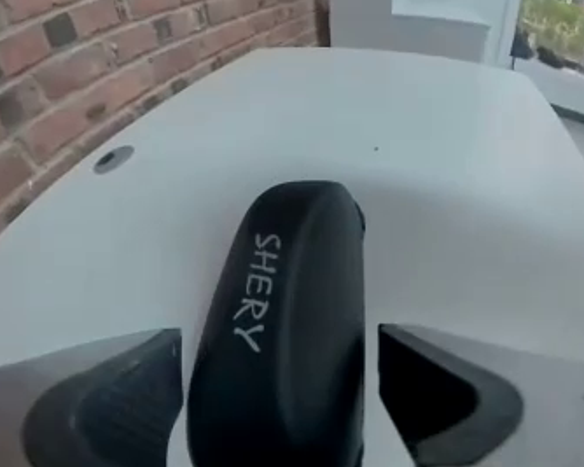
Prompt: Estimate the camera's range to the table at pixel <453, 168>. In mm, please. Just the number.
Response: 214

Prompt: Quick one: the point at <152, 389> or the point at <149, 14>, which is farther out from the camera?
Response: point at <149, 14>

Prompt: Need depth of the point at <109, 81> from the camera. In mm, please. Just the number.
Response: 310

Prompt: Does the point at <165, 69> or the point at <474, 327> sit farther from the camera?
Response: point at <165, 69>

